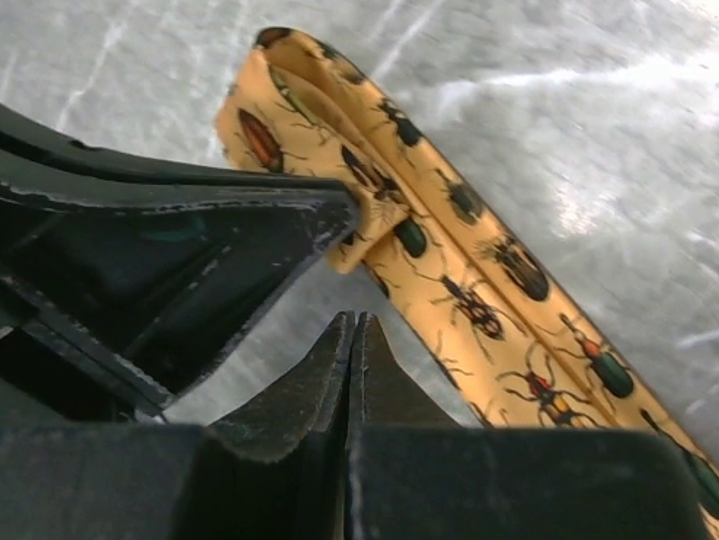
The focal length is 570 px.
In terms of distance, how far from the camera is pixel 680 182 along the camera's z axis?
144 millimetres

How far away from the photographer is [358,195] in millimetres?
187

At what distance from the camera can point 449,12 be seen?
0.178m

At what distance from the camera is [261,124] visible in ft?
0.639

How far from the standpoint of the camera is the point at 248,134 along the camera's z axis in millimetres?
199

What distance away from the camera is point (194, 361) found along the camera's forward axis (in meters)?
0.170

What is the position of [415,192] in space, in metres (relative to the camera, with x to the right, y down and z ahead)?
(0.019, -0.026, 0.193)

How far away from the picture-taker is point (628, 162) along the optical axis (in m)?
0.151

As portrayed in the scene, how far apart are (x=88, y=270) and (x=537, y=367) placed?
13.0 centimetres

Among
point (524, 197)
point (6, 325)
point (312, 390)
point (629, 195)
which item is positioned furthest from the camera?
point (524, 197)

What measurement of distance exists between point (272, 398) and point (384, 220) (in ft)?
0.353

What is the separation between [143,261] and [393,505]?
13.8 centimetres

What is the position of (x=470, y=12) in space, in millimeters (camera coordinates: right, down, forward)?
(34, -80, 173)

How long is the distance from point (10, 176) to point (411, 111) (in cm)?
12.1

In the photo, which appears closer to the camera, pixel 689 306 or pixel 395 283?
pixel 689 306

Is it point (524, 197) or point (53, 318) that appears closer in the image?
point (53, 318)

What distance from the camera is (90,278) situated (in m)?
0.149

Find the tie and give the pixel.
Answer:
(511, 288)
